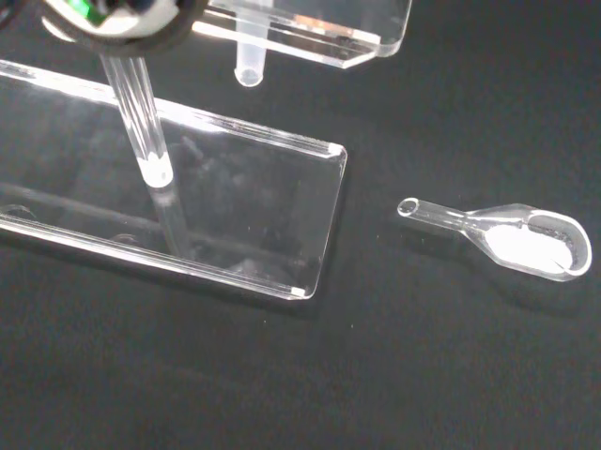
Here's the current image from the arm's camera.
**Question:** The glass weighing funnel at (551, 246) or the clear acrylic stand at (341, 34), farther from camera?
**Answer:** The glass weighing funnel.

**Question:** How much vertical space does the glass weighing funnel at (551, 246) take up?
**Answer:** 0.7 in.

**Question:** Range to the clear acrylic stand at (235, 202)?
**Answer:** 12.5 in.

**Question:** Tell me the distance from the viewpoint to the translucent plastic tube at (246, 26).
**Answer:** 5.8 in.

